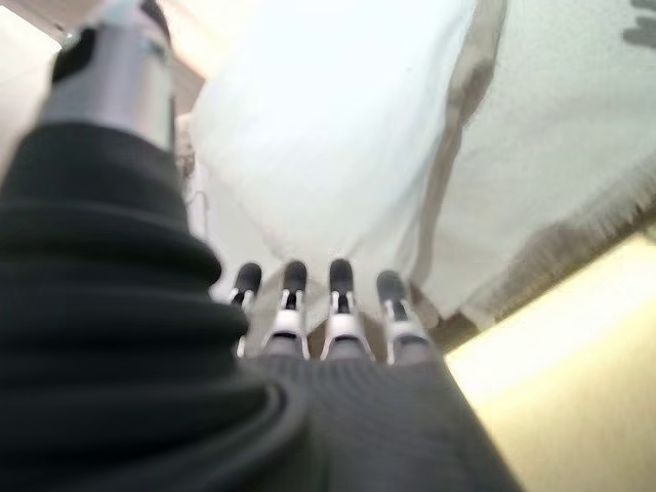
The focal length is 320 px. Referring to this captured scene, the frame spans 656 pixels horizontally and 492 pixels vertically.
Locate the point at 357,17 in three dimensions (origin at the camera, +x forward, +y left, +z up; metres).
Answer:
(0.646, -0.102, 0.406)

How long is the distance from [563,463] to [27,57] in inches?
122.97

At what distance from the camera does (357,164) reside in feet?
1.64

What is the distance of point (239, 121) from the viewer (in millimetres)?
827

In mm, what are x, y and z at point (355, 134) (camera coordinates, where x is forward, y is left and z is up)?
(518, -80, 144)

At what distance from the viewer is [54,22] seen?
249.2 cm

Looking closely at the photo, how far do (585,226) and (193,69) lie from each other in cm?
340.1

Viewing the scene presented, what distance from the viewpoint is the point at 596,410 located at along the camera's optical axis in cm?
49.9

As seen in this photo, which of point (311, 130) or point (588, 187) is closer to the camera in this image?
point (588, 187)

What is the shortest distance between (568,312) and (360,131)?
0.49m

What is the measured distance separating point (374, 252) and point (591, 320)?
42.1 cm

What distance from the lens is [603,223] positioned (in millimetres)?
432

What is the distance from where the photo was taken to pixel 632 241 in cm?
48.4

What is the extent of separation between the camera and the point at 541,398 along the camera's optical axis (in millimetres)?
551

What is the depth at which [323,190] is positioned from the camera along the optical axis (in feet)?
1.72

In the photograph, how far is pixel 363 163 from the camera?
19.46 inches

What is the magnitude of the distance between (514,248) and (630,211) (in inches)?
5.70

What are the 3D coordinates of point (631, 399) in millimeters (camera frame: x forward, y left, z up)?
(478, -484, -262)

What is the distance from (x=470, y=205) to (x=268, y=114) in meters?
0.47
